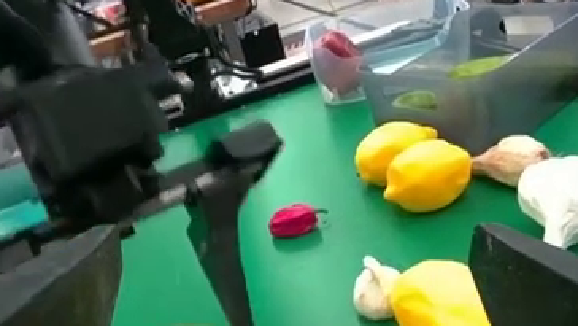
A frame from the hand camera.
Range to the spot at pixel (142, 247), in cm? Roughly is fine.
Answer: 46 cm
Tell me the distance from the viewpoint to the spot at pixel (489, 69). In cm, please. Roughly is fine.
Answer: 43 cm
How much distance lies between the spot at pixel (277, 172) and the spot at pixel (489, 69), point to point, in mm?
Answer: 215 mm
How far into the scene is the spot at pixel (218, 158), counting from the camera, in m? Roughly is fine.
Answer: 0.26 m
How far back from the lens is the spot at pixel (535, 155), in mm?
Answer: 392 mm
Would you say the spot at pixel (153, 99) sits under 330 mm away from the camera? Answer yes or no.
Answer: Yes
